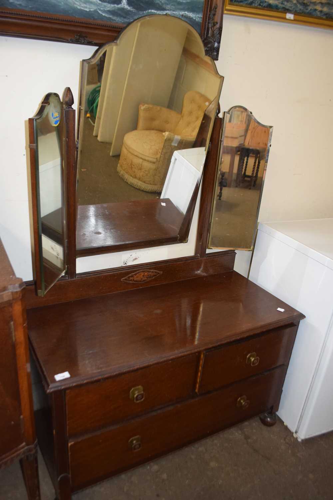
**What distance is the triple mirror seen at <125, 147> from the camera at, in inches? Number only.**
72.7

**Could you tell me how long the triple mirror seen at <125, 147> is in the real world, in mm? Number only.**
1042

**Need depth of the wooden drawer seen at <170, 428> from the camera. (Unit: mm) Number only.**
1958

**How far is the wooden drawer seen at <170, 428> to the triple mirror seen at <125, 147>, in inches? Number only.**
40.0

